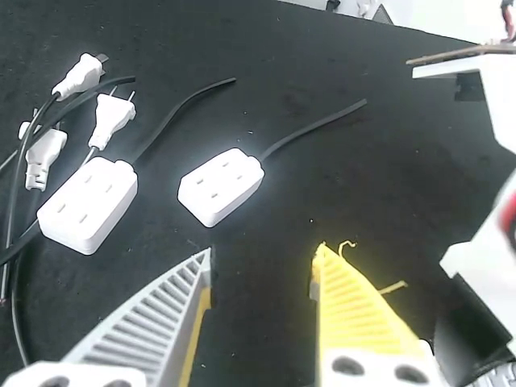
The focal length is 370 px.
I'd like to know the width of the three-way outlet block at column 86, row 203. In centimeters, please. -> 3.3 centimeters
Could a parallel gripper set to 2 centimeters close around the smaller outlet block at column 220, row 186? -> no
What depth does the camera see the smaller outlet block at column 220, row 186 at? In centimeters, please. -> 21.2 centimeters
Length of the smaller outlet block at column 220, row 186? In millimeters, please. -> 54 millimeters
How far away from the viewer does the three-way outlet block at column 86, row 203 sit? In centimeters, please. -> 18.6 centimeters
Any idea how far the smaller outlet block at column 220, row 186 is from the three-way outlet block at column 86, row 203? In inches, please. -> 2.8 inches
